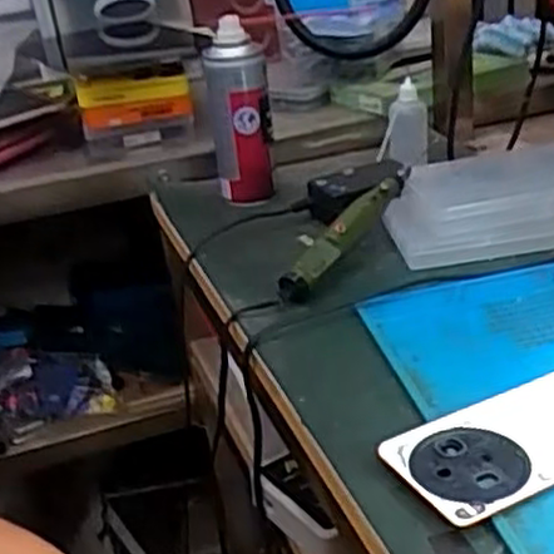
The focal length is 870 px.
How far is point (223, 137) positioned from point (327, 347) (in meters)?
0.282

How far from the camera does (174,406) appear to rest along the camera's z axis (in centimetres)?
95.0

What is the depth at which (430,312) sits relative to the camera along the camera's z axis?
1.915 feet

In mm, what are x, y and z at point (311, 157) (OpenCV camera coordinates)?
(36, -119, 888)

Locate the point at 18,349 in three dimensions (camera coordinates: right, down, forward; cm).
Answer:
(-30.0, 8.6, 103.5)

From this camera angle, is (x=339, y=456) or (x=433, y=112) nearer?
(x=339, y=456)

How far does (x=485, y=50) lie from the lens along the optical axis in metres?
1.041

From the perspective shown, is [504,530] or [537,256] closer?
[504,530]

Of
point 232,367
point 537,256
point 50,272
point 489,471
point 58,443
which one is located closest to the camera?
point 489,471

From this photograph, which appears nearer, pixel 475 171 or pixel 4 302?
pixel 475 171

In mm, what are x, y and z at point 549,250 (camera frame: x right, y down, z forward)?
(203, -20, 640)

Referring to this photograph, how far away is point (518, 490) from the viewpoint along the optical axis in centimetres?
40.2

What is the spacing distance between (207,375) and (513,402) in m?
0.459

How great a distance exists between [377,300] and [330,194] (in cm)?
15.3

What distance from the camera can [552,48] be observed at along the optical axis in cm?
100.4

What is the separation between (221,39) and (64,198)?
20.3 centimetres

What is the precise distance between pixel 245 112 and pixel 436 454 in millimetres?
404

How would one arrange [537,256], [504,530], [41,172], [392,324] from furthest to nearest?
[41,172] → [537,256] → [392,324] → [504,530]

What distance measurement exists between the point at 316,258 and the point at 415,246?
0.265 feet

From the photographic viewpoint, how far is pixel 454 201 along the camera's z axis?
0.666 metres

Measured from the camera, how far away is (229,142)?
77.3cm

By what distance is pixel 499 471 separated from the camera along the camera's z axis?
0.421 metres

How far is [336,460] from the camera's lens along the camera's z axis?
45.0 centimetres
